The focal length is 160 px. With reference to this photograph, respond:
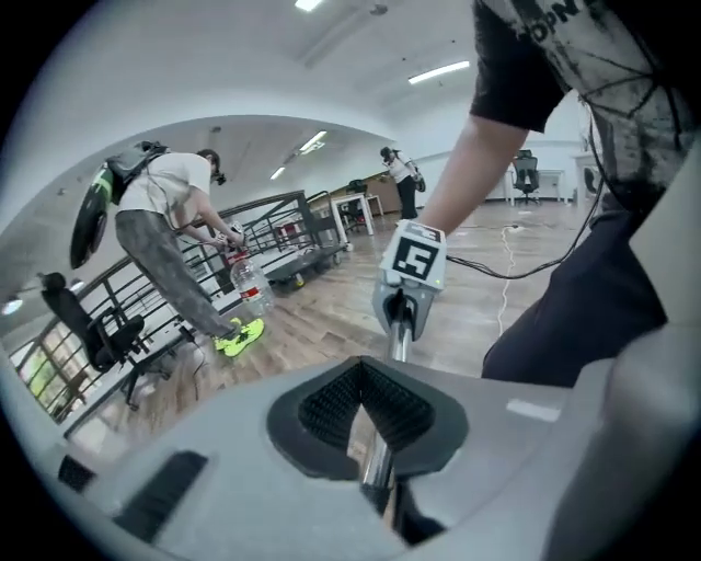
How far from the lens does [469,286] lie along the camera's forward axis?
2.795 ft

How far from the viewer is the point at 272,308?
1.27 meters

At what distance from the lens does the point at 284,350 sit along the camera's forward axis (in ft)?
2.62

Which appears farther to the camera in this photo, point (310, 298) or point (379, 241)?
point (379, 241)

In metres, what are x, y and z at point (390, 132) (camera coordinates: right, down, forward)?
(1.000, -4.184, 3.675)

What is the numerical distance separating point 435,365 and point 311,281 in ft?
4.38

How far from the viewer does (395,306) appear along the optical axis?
1.032ft

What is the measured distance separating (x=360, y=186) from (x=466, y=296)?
3.08 metres

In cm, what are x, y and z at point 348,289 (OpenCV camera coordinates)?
(-4.6, 7.6, 122.7)

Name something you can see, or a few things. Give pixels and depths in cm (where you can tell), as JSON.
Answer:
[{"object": "tube", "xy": [401, 340], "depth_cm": 26.1}, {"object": "office chair", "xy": [93, 328]}, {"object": "bottle", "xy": [251, 288], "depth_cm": 112.3}]

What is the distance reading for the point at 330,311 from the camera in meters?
1.03

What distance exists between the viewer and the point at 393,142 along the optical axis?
13.103ft

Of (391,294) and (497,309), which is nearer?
(391,294)

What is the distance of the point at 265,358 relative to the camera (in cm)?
76.4

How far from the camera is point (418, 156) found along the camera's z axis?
12.761ft

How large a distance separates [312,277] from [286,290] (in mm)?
300

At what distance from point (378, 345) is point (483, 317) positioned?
50.1 centimetres
